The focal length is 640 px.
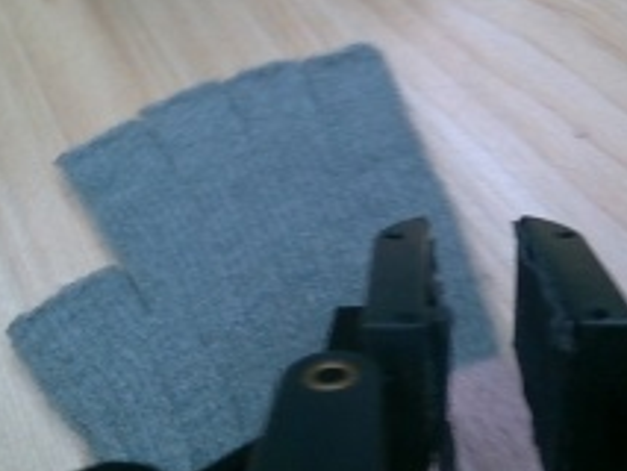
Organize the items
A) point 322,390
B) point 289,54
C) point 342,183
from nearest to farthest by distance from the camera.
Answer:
point 322,390, point 342,183, point 289,54

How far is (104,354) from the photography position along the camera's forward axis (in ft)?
0.506

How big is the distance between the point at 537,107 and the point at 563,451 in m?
0.128

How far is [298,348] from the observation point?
153 millimetres

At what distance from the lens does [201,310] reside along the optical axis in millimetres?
159

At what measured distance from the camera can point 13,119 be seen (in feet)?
0.654

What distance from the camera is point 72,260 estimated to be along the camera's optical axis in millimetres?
177

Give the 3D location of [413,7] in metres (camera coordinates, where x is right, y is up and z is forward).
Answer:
(0.032, 0.073, 0.200)

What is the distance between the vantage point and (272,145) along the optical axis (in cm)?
17.6

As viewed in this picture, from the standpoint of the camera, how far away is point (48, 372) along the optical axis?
154 mm

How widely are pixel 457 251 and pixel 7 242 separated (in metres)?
0.117

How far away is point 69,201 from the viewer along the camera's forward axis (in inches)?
7.26

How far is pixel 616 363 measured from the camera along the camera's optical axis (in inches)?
2.71

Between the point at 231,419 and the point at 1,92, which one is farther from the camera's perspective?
the point at 1,92

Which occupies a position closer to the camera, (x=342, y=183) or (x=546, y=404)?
(x=546, y=404)

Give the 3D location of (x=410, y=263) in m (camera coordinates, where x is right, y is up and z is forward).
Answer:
(0.014, -0.004, 0.090)

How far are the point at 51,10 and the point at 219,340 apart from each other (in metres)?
0.129

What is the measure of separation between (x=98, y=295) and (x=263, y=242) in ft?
0.131

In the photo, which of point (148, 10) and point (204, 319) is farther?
point (148, 10)

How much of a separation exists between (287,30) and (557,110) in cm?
8.7

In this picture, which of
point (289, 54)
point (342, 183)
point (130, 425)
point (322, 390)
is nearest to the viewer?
point (322, 390)

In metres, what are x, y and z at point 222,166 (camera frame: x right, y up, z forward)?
(-0.023, 0.018, 0.174)
